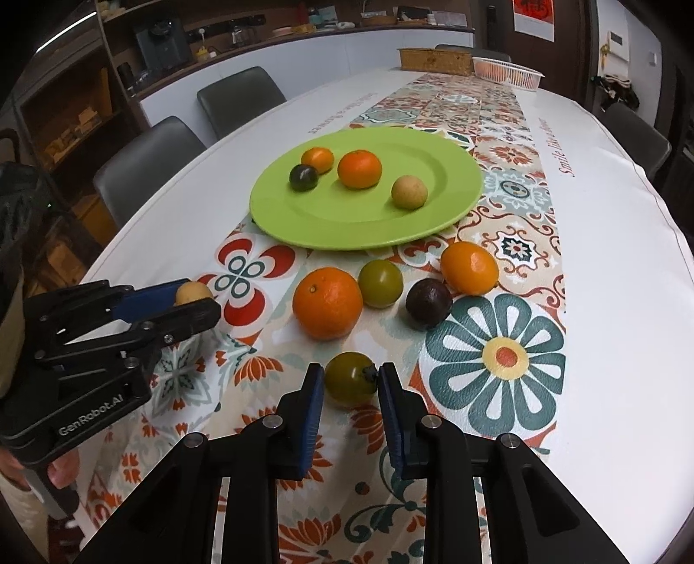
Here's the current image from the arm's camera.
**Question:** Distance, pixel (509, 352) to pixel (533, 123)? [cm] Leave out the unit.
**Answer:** 47

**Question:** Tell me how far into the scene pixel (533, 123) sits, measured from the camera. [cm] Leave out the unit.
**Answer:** 33

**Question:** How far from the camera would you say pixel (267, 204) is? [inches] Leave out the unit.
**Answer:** 9

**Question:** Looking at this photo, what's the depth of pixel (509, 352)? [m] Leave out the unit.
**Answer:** 0.13

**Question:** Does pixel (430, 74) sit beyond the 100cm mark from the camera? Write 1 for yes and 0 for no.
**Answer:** 0

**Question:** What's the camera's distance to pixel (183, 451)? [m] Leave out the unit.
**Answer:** 0.06

